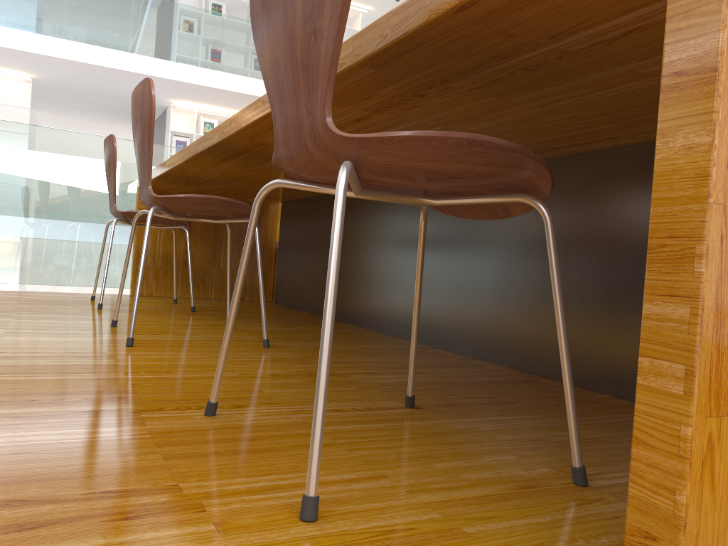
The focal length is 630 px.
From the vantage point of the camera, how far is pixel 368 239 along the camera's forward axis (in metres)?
2.48

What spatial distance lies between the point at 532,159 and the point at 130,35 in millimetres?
7957

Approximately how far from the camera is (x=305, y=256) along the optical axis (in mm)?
3074

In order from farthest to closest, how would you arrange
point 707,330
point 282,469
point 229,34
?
point 229,34, point 282,469, point 707,330

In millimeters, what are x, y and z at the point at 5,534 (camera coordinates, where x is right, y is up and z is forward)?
(-305, -222, 536)

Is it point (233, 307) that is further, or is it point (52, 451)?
point (233, 307)

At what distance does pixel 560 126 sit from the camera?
127cm

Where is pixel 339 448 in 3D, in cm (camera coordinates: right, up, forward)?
(-3, -24, 85)

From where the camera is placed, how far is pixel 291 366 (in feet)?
4.84

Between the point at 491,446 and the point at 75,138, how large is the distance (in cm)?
288

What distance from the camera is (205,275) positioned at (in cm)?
340

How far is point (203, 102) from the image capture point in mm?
8811

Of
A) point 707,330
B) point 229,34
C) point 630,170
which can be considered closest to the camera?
point 707,330

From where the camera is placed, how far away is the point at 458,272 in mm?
1930

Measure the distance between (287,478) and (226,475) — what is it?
0.23ft

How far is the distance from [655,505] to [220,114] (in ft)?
30.3

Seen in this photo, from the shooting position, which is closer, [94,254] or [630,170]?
[630,170]

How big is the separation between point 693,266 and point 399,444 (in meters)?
0.54

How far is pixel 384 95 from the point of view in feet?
3.73

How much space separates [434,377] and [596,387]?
0.36 m

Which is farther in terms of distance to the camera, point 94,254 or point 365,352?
point 94,254

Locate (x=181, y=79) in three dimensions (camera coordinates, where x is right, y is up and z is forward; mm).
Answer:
(-2251, 2383, 7783)

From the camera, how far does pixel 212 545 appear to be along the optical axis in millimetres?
542
